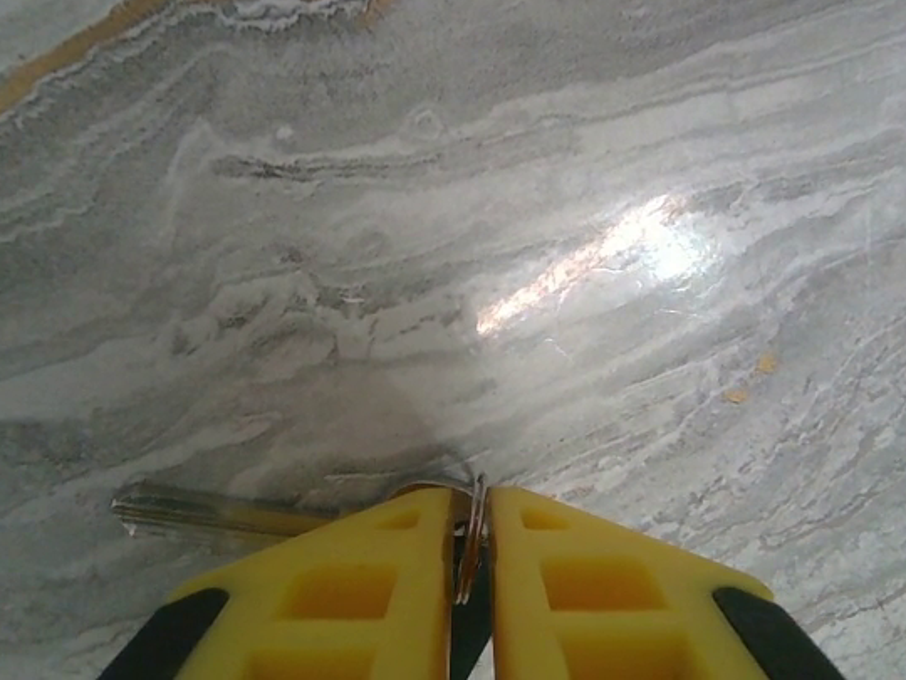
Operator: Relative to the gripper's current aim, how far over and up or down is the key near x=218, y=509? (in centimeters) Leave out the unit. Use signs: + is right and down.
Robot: (-3.3, -0.6)
